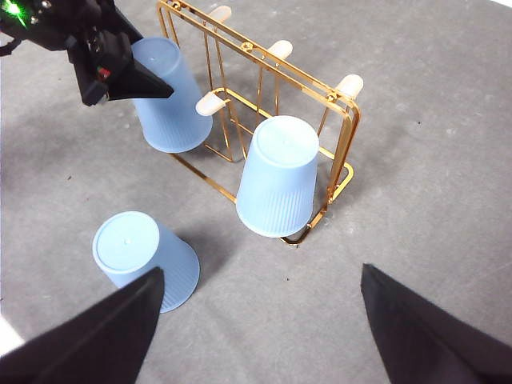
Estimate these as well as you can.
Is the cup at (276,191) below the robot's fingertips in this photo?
no
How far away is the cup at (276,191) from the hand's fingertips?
0.185 m
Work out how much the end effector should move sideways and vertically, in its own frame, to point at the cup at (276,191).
right by 0.011 m / down by 0.039 m
